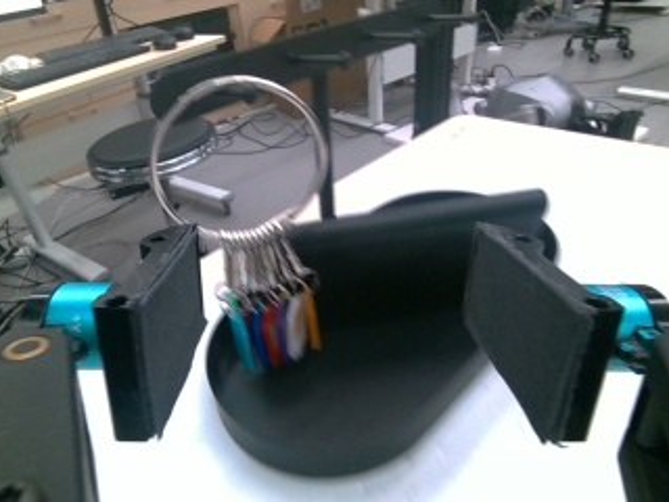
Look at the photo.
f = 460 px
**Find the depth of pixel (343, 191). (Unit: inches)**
20.6 in.

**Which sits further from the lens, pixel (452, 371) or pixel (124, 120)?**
Pixel (124, 120), by depth.

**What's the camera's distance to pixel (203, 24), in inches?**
91.4 in.

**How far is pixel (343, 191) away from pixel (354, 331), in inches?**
Straight line: 8.9 in.

